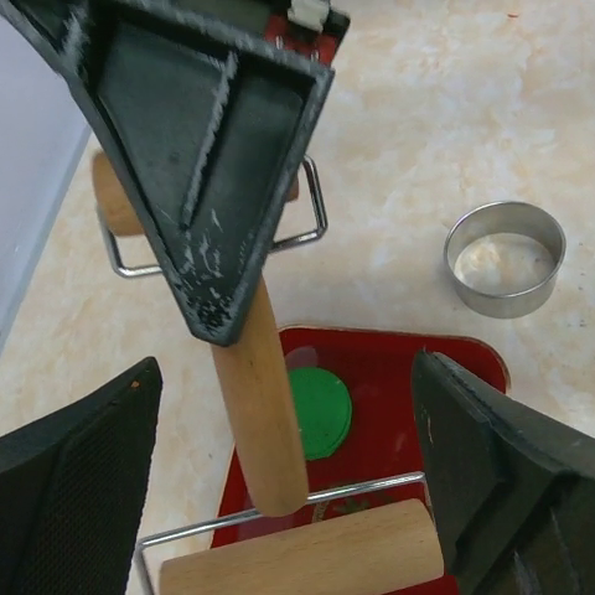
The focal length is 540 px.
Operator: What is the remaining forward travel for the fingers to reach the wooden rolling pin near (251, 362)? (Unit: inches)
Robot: about 0.4 inches
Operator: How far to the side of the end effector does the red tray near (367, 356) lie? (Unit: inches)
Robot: right 2.0 inches
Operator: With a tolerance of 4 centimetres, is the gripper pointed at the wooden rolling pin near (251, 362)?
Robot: yes
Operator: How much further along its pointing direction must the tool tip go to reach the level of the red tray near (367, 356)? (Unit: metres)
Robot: about 0.124 metres
